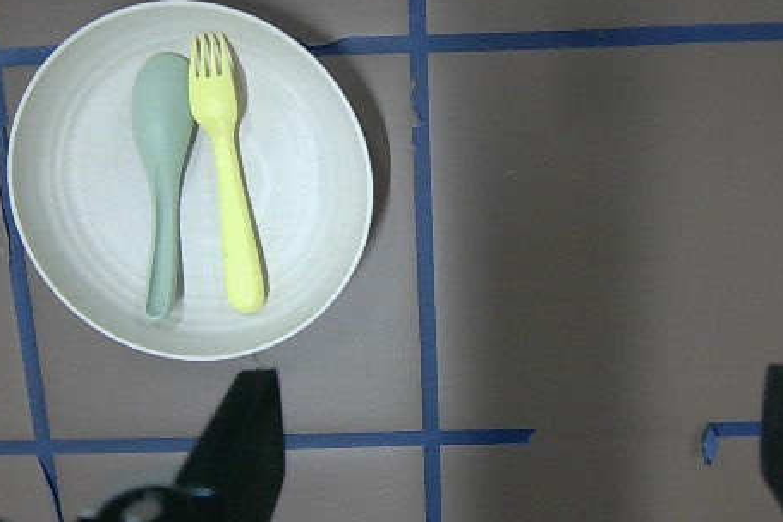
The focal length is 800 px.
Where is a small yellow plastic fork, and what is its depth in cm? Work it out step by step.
Location: (213, 102)
Edge pixels: (204, 33), (244, 312)
Span in the image = sqrt((244 - 204)^2 + (312 - 33)^2) = 282 px
True span: about 15.8 cm
Distance = focal length * true span / span in the image = 800 * 15.8 / 282 = 44.8 cm
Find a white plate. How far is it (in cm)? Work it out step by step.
Location: (79, 196)
Edge pixels: (57, 48), (321, 311)
Span in the image = sqrt((321 - 57)^2 + (311 - 48)^2) = 373 px
True span: about 19.9 cm
Distance = focal length * true span / span in the image = 800 * 19.9 / 373 = 42.7 cm
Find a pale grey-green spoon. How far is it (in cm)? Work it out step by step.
Location: (163, 122)
Edge pixels: (163, 52), (163, 316)
Span in the image = 316 - 52 = 264 px
True span: about 15.1 cm
Distance = focal length * true span / span in the image = 800 * 15.1 / 264 = 45.8 cm
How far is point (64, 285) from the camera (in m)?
0.46
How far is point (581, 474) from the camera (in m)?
0.50
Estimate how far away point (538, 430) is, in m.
0.49
